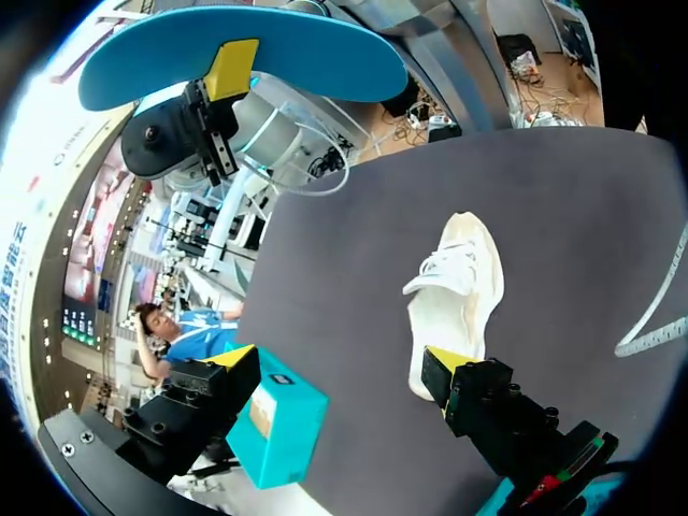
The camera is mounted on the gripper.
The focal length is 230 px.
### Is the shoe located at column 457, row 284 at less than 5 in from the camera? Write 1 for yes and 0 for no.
0

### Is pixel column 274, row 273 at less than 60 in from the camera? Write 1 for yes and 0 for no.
1

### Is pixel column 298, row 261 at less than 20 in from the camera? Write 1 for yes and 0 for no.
0

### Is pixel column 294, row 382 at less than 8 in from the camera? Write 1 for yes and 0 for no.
0

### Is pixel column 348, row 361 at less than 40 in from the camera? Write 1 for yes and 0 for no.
1

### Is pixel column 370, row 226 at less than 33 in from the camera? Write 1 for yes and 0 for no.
1

